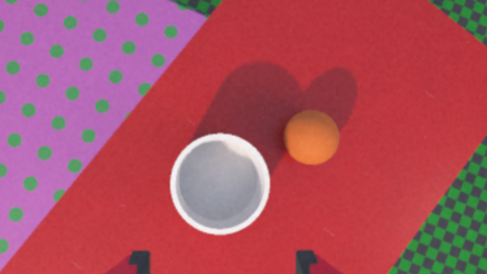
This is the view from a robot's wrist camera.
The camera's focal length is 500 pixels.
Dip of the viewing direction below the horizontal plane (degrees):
85
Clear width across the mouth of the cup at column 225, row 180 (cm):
8.5
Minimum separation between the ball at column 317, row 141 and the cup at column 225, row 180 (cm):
3.2
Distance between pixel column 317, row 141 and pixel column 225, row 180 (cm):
10.8
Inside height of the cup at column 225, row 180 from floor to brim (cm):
5.9
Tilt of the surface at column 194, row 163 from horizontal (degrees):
1
